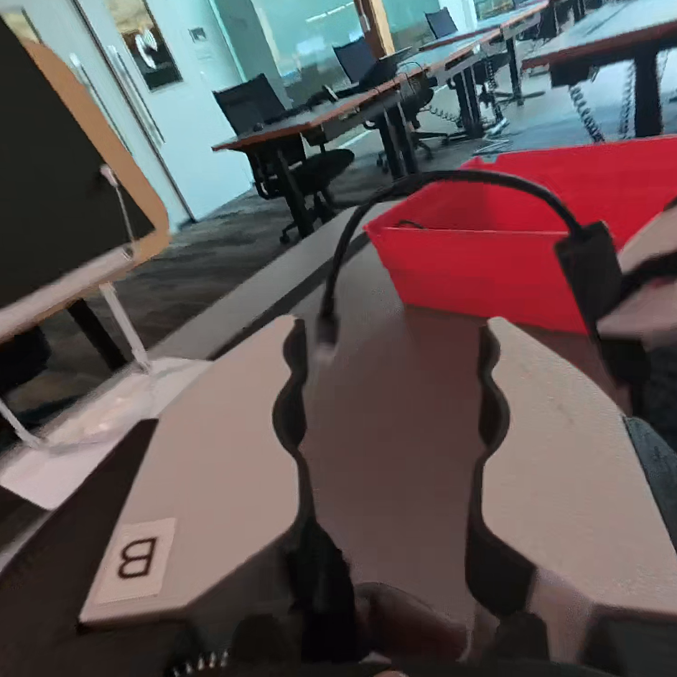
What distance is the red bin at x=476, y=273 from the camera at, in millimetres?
460
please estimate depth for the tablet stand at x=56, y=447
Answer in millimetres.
582
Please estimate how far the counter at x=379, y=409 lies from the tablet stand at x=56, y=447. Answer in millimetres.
375
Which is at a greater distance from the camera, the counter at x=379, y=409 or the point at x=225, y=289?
point at x=225, y=289
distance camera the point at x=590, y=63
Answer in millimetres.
1641
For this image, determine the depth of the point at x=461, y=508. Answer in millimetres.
312
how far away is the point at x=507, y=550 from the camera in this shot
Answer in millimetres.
70
